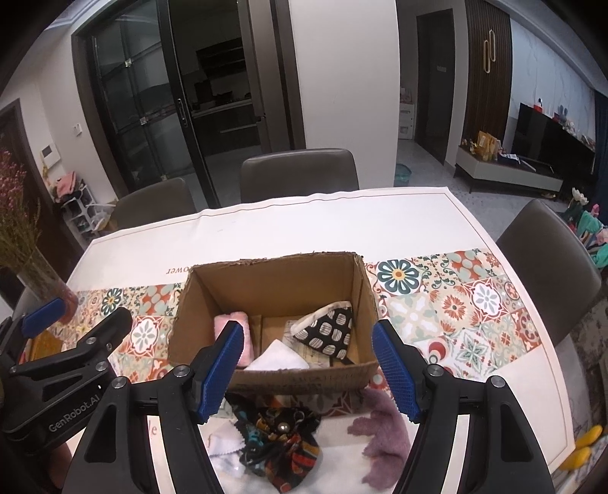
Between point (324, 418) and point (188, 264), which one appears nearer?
point (324, 418)

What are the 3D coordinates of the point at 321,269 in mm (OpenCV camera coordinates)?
(19, 10, 320)

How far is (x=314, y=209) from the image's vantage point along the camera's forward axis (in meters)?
0.645

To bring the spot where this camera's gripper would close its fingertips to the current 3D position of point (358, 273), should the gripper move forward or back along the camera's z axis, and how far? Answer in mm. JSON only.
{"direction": "forward", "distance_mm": 165}

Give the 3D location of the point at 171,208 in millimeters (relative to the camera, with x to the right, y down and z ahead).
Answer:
(-485, -189, 718)

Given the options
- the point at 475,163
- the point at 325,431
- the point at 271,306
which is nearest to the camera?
the point at 325,431

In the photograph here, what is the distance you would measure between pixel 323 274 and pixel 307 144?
1.257m

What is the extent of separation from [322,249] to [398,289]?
0.636 feet

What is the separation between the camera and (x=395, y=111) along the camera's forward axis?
3.811 ft

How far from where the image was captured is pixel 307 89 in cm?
107.1

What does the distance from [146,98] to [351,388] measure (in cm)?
189.8

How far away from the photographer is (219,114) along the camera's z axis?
2.729 metres

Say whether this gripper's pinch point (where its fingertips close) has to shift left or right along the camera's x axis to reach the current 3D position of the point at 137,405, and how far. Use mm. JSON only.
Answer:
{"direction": "left", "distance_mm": 66}

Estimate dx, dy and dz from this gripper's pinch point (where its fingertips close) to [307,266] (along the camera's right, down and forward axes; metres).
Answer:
(-0.001, -0.031, 0.186)

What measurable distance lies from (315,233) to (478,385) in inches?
20.57

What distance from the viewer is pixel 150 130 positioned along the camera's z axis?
1.211 m

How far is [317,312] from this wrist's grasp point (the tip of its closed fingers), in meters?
0.192

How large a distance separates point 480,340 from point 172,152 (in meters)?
1.949

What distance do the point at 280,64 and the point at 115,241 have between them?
128.4cm

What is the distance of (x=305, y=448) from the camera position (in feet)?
0.742

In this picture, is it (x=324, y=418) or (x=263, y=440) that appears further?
(x=324, y=418)

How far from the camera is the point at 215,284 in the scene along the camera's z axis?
13.27 inches

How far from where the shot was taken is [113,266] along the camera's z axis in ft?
1.897

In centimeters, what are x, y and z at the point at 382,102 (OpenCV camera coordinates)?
(45.4, -96.2, 112.5)

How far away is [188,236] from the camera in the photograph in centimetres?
62.8

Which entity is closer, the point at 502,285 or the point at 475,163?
the point at 502,285

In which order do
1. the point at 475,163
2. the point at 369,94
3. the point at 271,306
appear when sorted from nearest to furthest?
the point at 271,306 < the point at 369,94 < the point at 475,163
